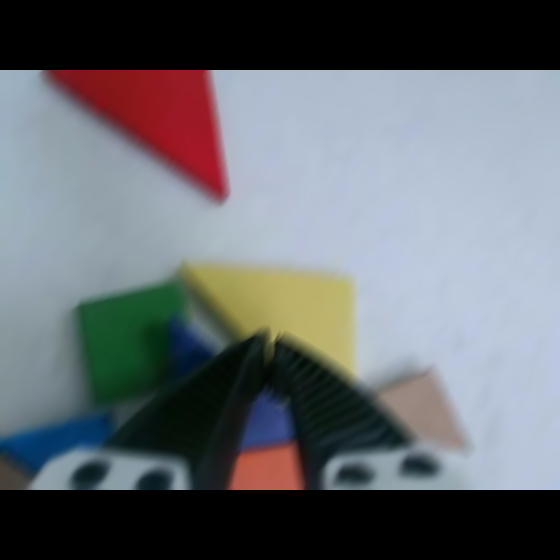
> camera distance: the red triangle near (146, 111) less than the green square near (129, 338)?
No
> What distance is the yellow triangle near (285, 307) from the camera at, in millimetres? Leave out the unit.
152
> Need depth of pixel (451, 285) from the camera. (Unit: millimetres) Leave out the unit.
174
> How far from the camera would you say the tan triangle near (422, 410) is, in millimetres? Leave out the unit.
149
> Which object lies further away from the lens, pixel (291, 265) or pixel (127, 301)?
pixel (291, 265)
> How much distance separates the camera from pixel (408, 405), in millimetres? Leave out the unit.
149
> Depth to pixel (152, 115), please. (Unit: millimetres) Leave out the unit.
166
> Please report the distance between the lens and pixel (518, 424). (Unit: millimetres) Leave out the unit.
161
